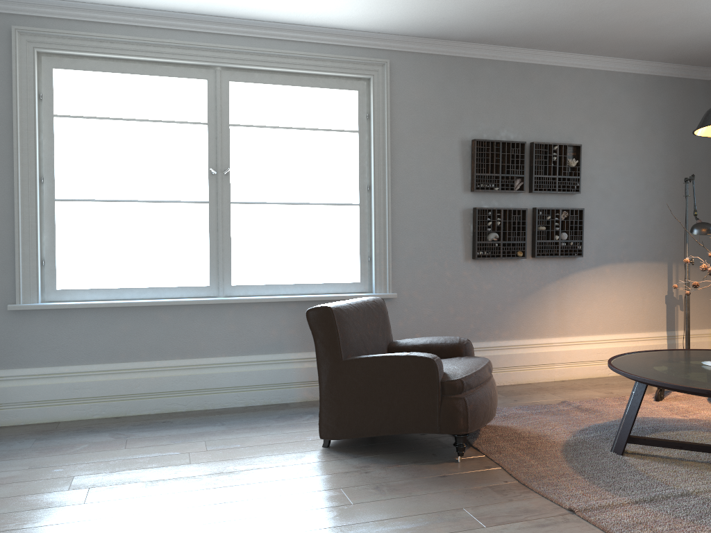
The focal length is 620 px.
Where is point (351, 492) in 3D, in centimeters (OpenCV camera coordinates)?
(-2, 103, 276)

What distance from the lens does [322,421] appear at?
339 cm

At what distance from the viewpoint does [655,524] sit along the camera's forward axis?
7.81 feet

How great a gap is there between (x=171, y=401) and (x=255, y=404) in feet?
1.89

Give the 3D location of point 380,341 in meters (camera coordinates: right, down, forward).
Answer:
(0.15, 0.48, 3.78)

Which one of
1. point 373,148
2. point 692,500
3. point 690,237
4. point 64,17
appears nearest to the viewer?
point 692,500

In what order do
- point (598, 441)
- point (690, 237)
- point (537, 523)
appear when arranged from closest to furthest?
point (537, 523) < point (598, 441) < point (690, 237)

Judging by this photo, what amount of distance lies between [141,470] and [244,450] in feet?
1.83

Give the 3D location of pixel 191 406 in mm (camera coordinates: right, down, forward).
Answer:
(-1136, 1000, 4279)

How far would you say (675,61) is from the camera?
17.7 feet

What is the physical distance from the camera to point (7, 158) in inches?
156

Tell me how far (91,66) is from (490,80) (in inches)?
118

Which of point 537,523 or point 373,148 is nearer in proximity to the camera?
point 537,523

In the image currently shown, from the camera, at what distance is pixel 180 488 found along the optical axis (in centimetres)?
283

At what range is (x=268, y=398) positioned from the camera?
4437 millimetres

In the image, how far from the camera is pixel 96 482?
2.92 metres

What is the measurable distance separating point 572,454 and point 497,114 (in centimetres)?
285

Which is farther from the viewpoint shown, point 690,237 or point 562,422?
point 690,237

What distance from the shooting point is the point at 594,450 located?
3293 millimetres

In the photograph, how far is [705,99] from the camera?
5.67m

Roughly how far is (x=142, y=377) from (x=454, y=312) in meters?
2.38

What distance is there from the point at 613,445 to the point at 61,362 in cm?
342
